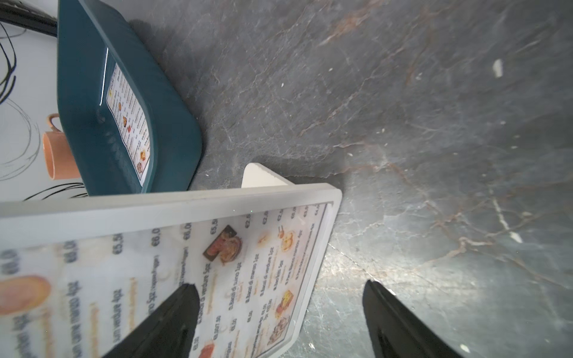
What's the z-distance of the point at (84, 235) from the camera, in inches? I'd say 3 in.
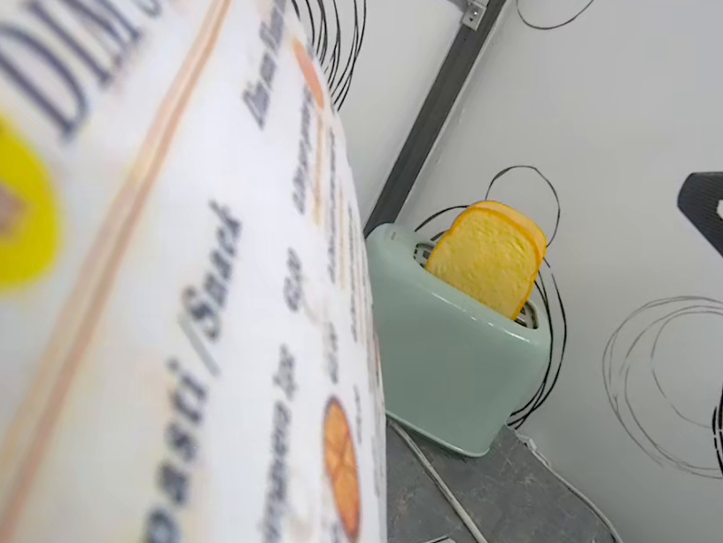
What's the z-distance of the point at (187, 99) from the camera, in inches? I'd say 3 in.
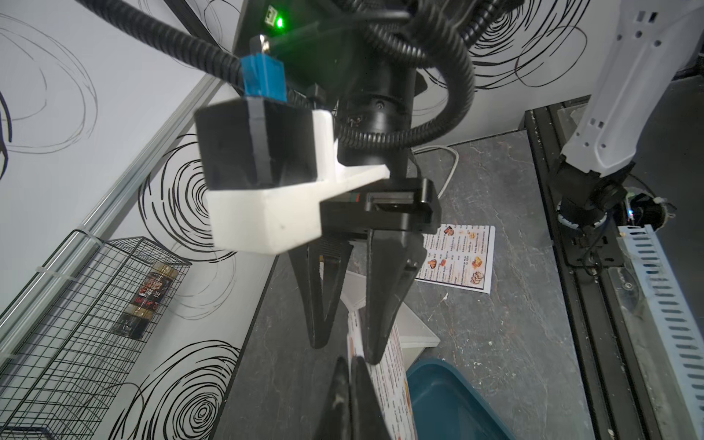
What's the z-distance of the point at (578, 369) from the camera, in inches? I'd say 14 in.
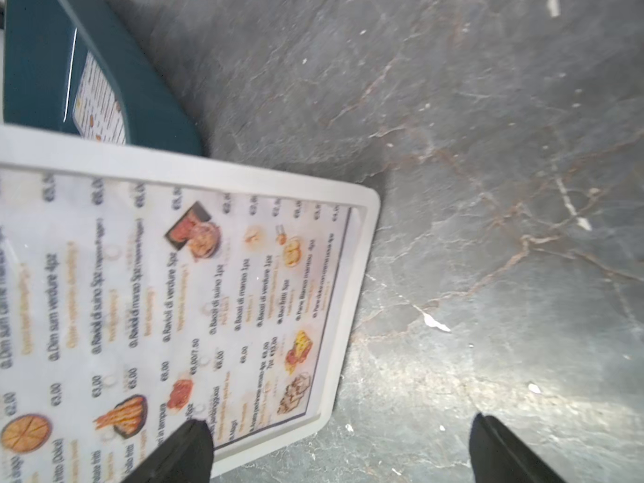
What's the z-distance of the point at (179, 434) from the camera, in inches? I'd say 3 in.
